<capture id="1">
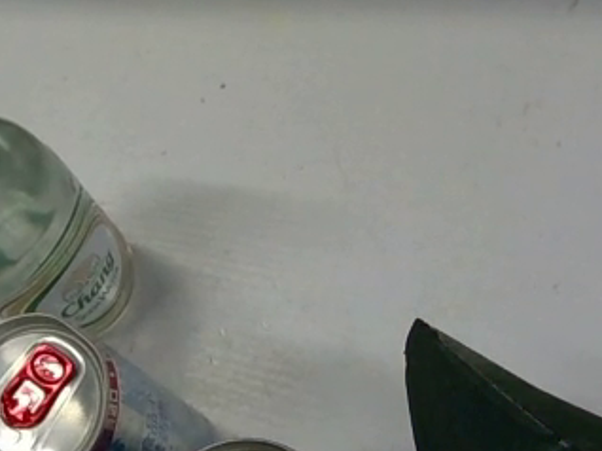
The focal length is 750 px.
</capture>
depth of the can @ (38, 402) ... 0.202 meters
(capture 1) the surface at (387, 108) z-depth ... 0.379 meters
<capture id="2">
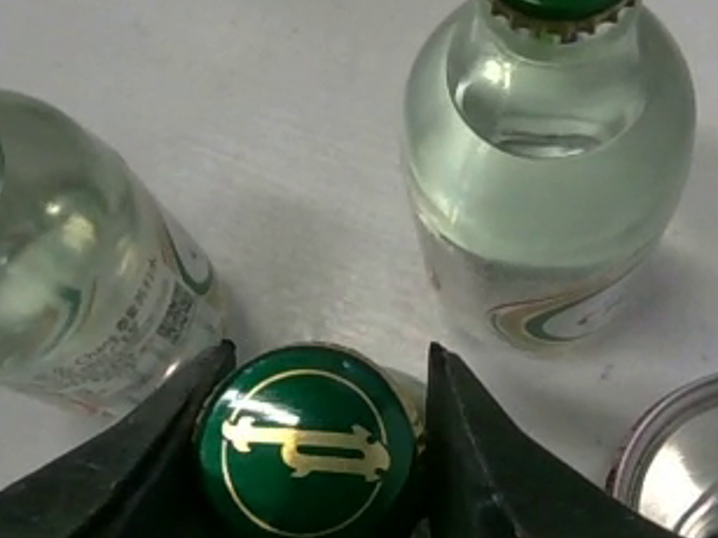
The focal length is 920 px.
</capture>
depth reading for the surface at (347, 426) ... 0.114 meters
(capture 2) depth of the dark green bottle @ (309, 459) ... 0.113 meters
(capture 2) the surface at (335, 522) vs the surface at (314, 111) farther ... The surface at (314, 111)
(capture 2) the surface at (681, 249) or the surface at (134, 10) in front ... The surface at (681, 249)
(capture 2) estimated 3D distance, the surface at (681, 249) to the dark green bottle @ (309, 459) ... 0.213 meters
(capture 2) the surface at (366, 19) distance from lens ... 0.336 meters
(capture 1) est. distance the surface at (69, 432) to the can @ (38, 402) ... 0.013 meters
